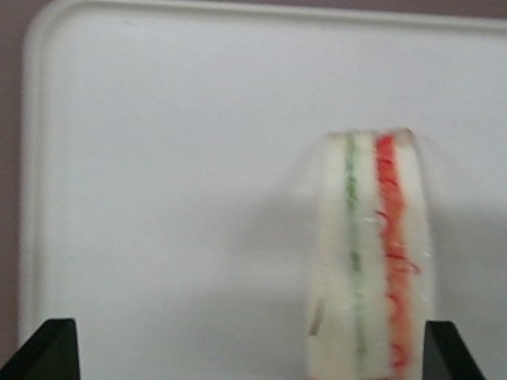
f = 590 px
What's the horizontal offset of the sandwich located at (368, 276) from the tool tip in this view (metres)? Round it. 0.05 m to the right
What's the horizontal offset of the tray located at (114, 150) from the tool tip in this view (metres)? Round it. 0.09 m to the left
What is the depth value of the sandwich located at (368, 276) (metres)? Round it. 0.28 m
